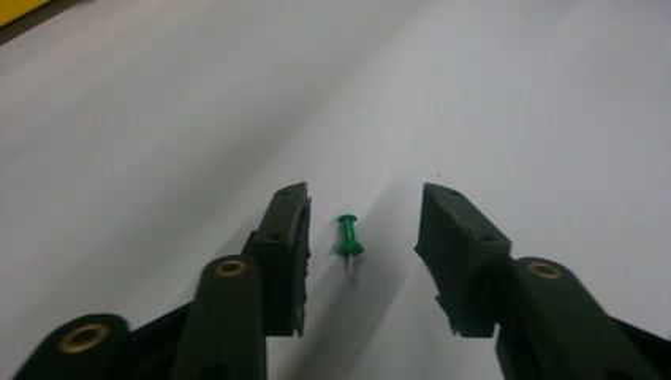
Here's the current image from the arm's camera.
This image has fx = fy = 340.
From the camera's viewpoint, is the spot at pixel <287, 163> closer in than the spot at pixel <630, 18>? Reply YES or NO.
YES
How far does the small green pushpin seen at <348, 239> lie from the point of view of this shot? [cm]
12.0
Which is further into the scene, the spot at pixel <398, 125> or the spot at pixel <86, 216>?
spot at pixel <398, 125>
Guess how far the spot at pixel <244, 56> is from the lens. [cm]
15.8
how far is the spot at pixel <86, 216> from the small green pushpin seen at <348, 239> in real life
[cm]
9.3
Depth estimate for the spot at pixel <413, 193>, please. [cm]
13.5
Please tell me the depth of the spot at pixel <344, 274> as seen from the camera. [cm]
11.9
